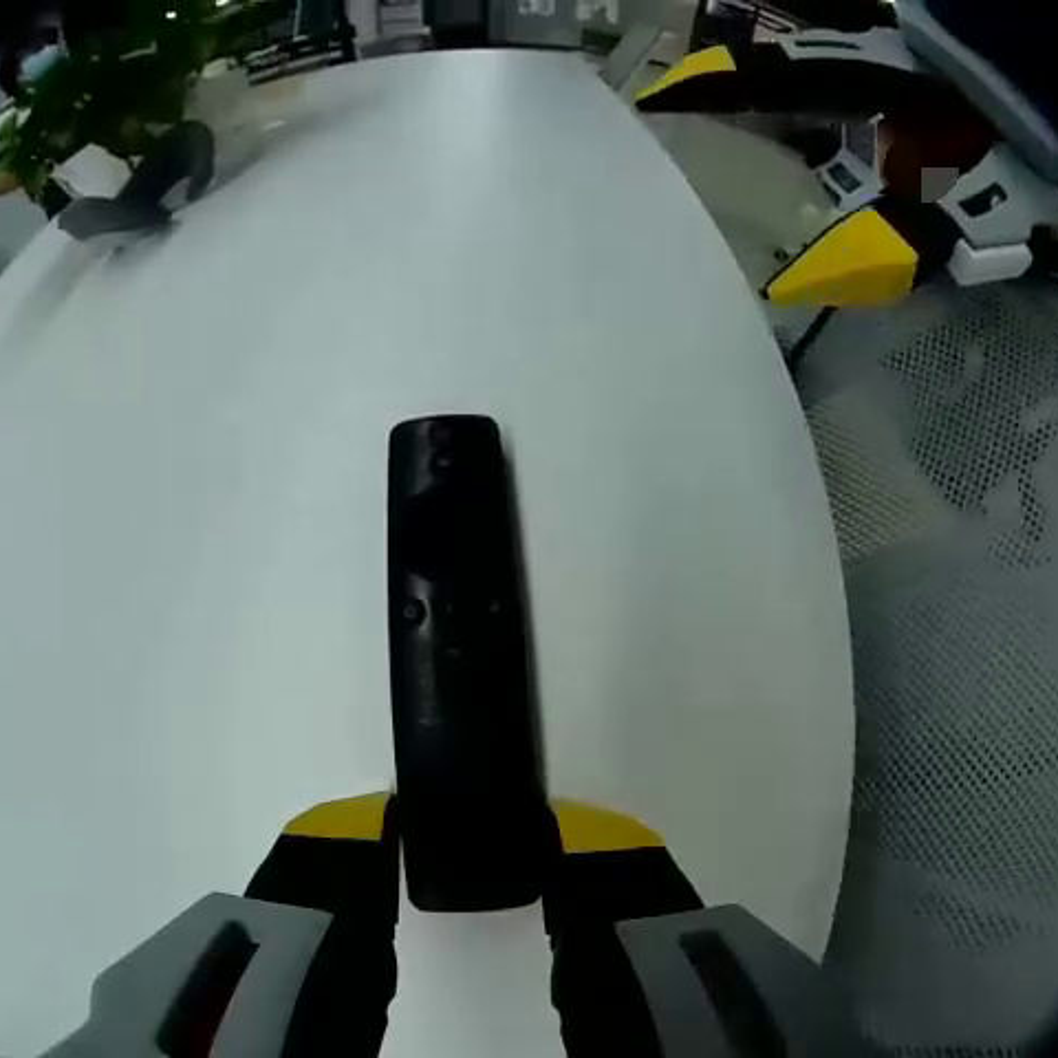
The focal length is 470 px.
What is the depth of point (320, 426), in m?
0.17
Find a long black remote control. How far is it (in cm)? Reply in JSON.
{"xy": [470, 799], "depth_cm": 10.6}
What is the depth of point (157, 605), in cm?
14.5
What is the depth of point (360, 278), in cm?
19.9
